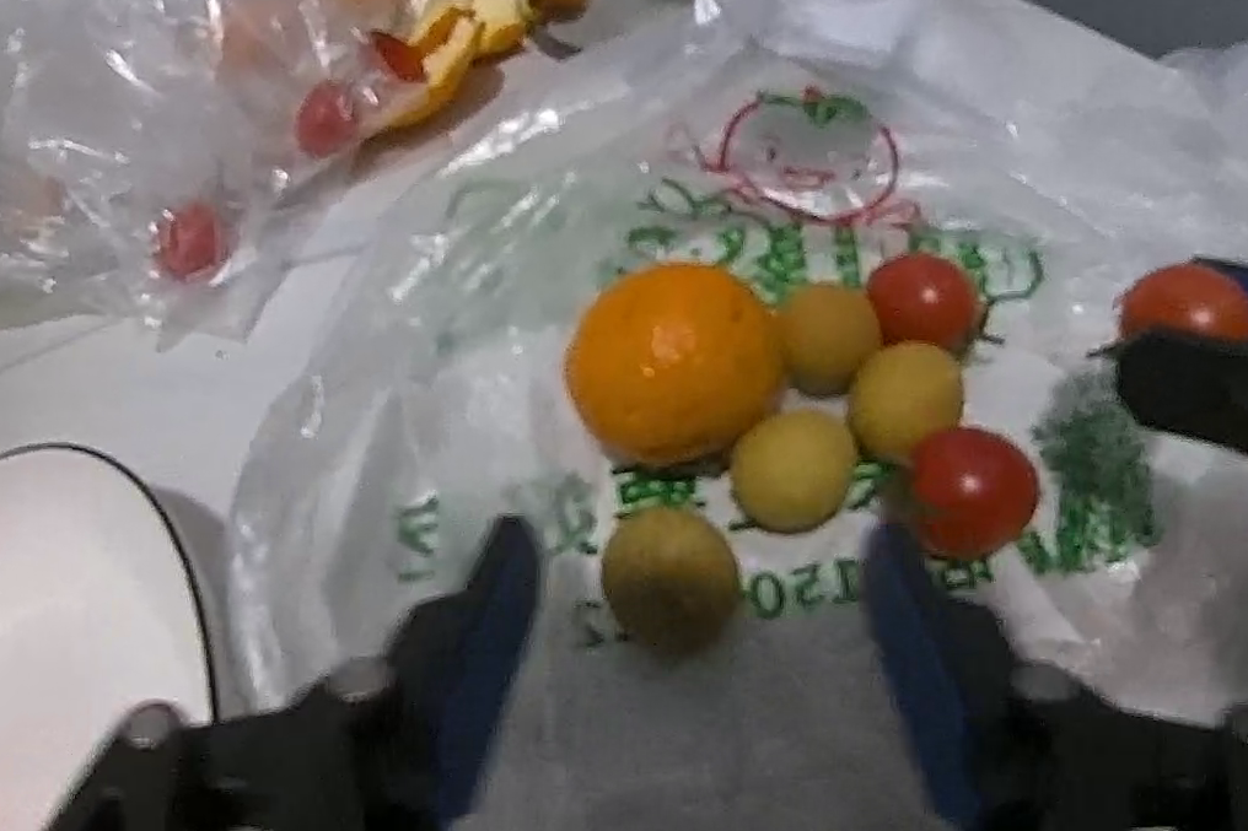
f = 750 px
the brownish fruit located at (672, 579)_width: 2.6cm
the brownish fruit located at (672, 579)-the printed bag located at (1071, 246) closer to camera: the brownish fruit
